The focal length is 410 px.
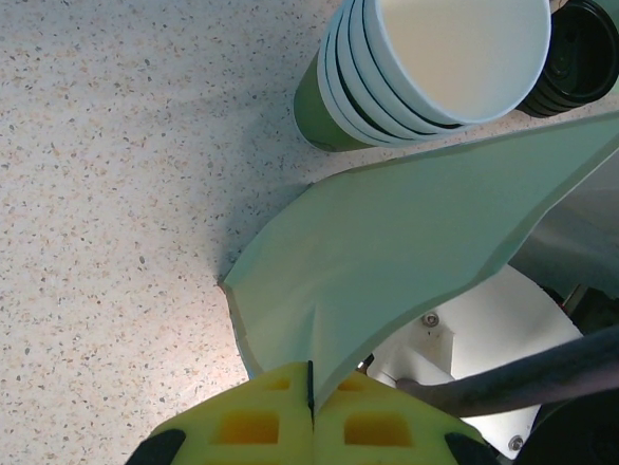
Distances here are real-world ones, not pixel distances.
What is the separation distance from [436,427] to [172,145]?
0.922 feet

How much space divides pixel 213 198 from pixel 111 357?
0.446ft

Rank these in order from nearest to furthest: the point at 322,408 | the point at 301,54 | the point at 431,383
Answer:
the point at 322,408 < the point at 431,383 < the point at 301,54

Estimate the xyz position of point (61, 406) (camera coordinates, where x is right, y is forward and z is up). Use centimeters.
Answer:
(-17.3, 28.2, -12.1)

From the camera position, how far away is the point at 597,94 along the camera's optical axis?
1.127 ft

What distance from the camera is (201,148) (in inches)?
12.04

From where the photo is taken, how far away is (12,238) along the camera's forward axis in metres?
0.27

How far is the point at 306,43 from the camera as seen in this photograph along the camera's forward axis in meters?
0.33

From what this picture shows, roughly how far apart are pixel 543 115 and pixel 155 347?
382 mm

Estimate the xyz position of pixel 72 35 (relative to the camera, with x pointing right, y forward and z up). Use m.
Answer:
(-0.162, 0.278, 0.134)

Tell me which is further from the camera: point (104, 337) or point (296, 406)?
point (104, 337)

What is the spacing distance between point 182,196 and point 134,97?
0.250ft

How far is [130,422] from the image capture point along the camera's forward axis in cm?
29.6

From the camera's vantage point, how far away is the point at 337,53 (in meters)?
0.20

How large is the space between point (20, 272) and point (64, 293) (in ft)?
0.10

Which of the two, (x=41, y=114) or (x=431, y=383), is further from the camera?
(x=41, y=114)

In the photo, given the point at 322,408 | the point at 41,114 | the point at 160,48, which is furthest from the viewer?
the point at 160,48

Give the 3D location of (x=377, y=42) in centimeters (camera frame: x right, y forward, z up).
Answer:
(2.7, 16.4, 7.6)

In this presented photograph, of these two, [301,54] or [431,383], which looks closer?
[431,383]

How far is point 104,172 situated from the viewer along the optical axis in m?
0.29

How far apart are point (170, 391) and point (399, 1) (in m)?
0.29

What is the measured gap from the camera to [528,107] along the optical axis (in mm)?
363

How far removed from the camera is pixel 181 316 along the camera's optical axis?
1.001 ft
